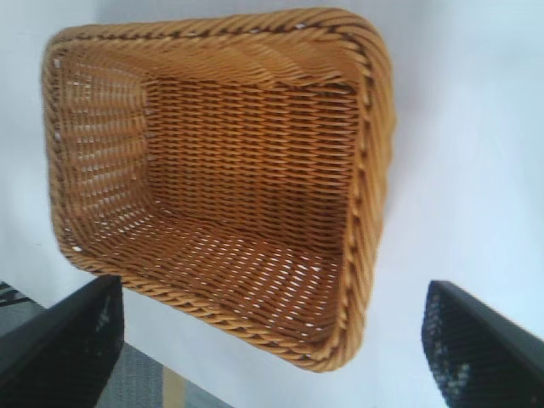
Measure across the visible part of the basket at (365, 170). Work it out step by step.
True size ≈ 18.7 cm
Opposite edges: (213, 17), (233, 334)
Apparent size = √((233 - 213)² + (334 - 17)²) = 318 px
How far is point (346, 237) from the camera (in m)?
0.209
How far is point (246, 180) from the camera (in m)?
0.336
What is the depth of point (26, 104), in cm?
51.2
